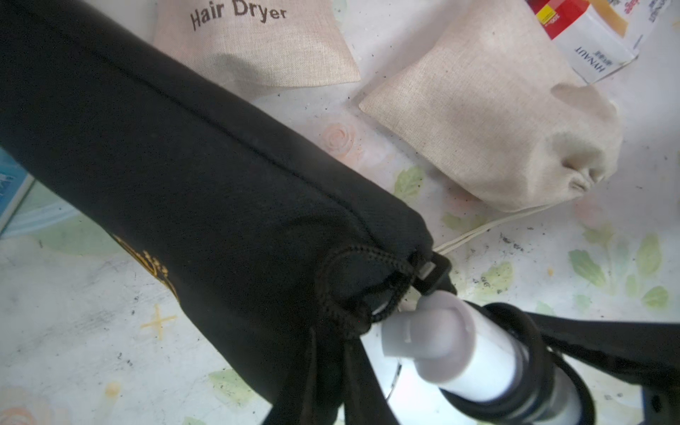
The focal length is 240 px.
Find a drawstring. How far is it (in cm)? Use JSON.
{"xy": [355, 321], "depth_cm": 8.4}
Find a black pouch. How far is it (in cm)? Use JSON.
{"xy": [197, 182], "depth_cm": 10.4}
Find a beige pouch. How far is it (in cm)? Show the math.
Location: (492, 107)
Edge pixels: (434, 46), (572, 198)
Size in pixels = √((572 − 434)² + (198 − 46)²) = 205 px
Actual size ≈ 17.6 cm
Distance from the camera = focal length × actual size ÷ size in pixels = 240 × 17.6 ÷ 205 = 20.6 cm
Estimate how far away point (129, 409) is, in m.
0.213
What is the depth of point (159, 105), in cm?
10.5
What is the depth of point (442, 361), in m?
0.090
